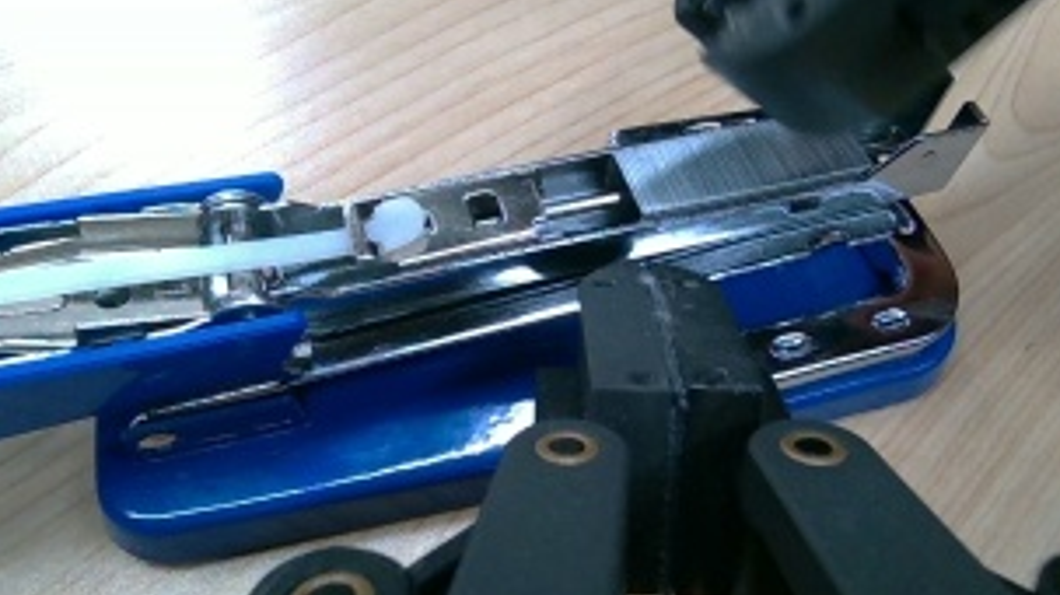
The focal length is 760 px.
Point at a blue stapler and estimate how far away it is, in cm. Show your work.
Pixel: (302, 348)
Opposite edges: (392, 195), (433, 508)
Size in the image = sqrt((433 - 392)^2 + (508 - 195)^2) = 316 px
Physical size ≈ 4.2 cm
Depth = focal length * physical size / size in the image = 760 * 4.2 / 316 = 10.1 cm
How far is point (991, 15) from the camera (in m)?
0.078
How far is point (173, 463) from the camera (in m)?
0.098
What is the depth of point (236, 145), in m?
0.146
